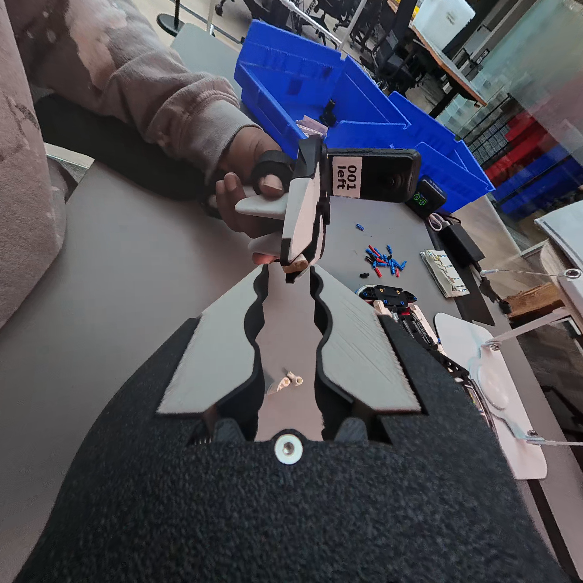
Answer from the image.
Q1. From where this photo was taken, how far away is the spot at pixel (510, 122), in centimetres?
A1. 396.0 cm

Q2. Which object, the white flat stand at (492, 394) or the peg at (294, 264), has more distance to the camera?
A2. the white flat stand

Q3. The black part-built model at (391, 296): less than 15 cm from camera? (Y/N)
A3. N

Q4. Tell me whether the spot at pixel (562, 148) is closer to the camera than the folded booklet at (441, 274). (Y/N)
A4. N

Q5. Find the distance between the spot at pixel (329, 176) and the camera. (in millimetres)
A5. 252 mm

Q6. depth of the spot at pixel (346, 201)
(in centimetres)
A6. 45.0 cm

